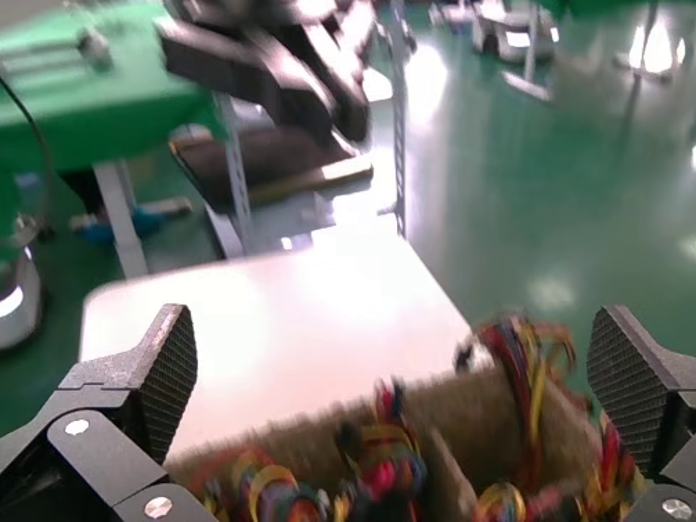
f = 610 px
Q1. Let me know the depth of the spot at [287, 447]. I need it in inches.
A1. 16.3 in.

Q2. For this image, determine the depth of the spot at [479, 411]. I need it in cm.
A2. 45.3 cm.

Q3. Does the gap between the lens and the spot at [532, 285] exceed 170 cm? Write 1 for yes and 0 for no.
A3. 1

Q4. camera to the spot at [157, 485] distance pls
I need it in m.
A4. 0.083 m.

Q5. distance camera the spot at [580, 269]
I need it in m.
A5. 2.162 m.

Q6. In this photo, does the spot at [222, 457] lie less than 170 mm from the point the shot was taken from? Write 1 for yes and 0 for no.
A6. 0

